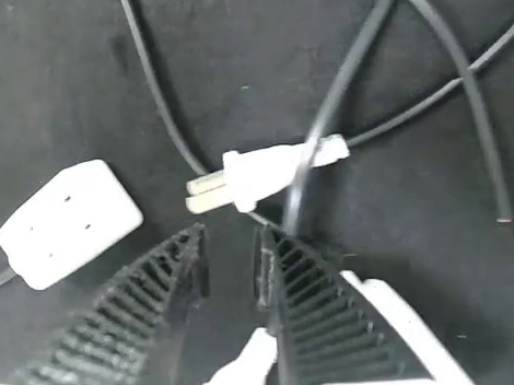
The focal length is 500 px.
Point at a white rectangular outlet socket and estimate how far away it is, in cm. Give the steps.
Location: (82, 212)
Edges: (10, 263), (120, 184)
Apparent size = √((120 - 10)² + (263 - 184)²) = 135 px
Physical size ≈ 5.0 cm
Distance = focal length · physical size / apparent size = 500 · 5.0 / 135 = 18.5 cm
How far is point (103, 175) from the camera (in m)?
0.181
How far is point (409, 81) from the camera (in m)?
0.156
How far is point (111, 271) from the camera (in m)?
0.201
